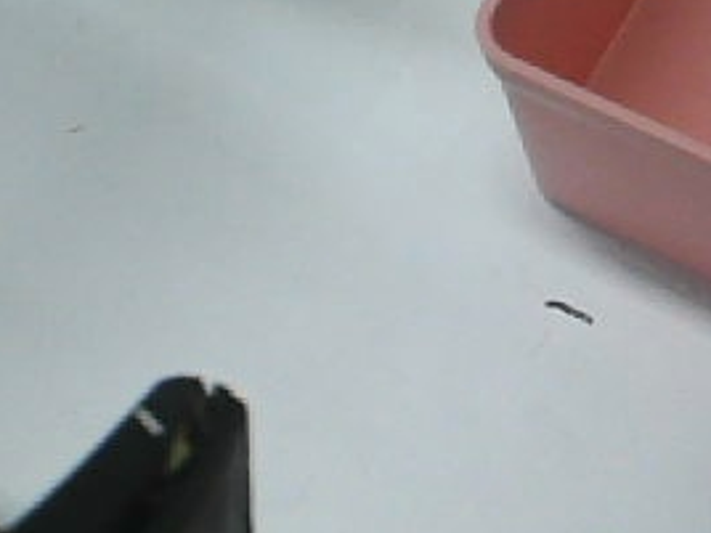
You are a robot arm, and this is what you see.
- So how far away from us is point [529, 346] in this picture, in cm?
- 39.8 centimetres
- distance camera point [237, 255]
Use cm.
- 42.4 centimetres
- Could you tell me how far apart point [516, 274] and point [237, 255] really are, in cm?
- 8.9 centimetres
